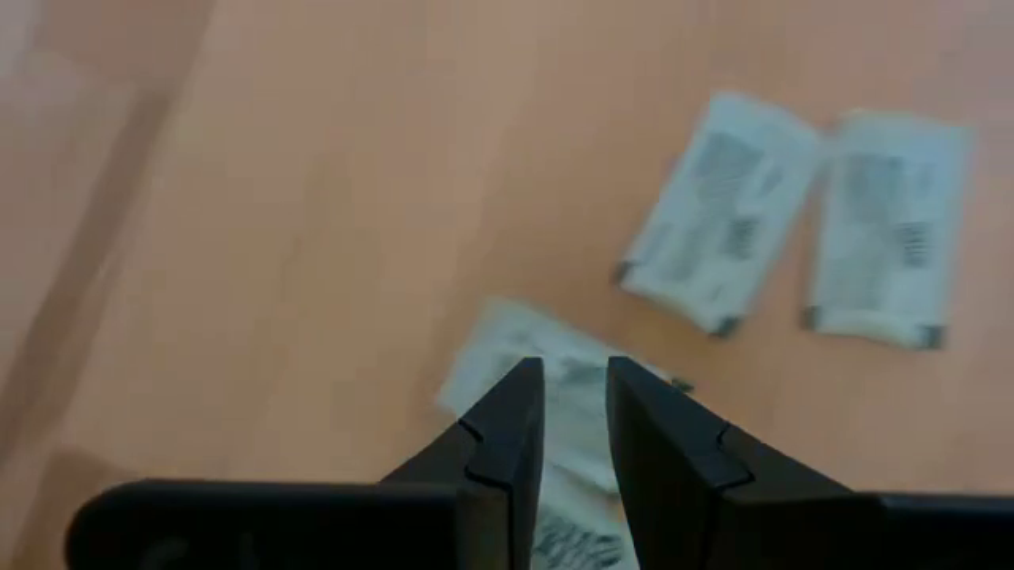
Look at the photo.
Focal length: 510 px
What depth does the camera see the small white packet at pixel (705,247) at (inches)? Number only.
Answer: 5.6
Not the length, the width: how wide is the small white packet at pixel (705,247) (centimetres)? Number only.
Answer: 3.5
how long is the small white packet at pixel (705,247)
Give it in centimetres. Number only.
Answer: 6.4
